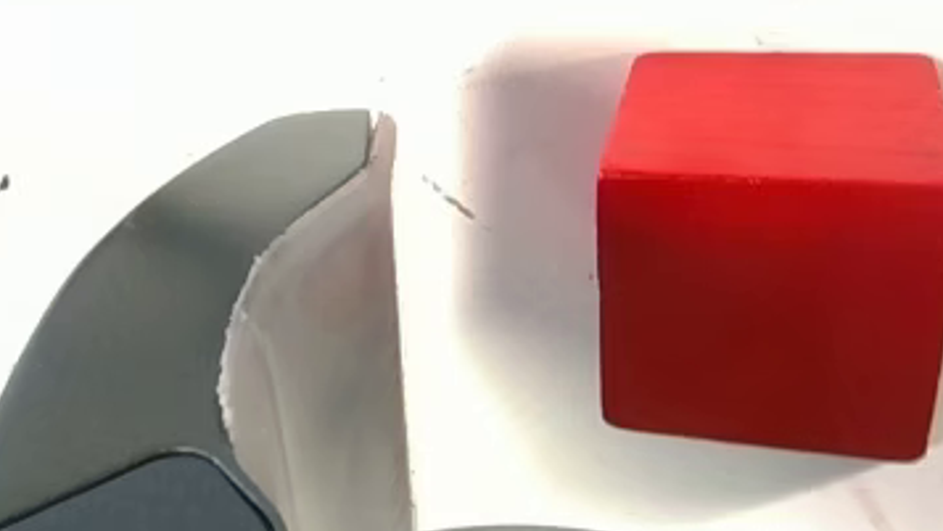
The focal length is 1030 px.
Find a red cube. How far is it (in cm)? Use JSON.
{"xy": [785, 191], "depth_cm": 11.2}
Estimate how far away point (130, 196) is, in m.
0.204
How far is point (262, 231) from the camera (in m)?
0.094
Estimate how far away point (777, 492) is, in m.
0.186
